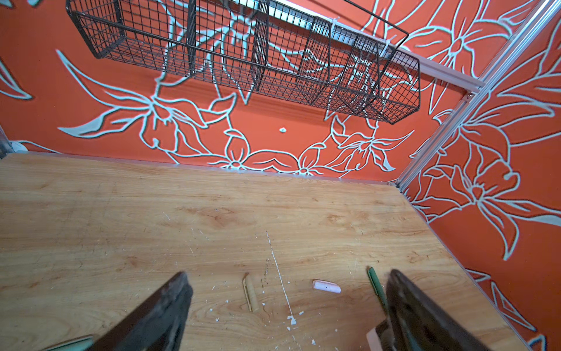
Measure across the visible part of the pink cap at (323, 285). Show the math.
Physical size: about 6.1 cm
Opposite edges: (312, 283), (340, 289)
Size in the image = sqrt((340 - 312)^2 + (289 - 283)^2) = 29 px
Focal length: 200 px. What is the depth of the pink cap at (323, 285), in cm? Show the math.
Distance from the camera = focal length * physical size / size in the image = 200 * 6.1 / 29 = 42.1 cm
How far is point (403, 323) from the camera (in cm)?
7.8
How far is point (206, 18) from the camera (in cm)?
37.7
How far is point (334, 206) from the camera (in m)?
0.603
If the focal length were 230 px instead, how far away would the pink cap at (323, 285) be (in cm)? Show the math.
Distance from the camera = focal length * physical size / size in the image = 230 * 6.1 / 29 = 48.4 cm
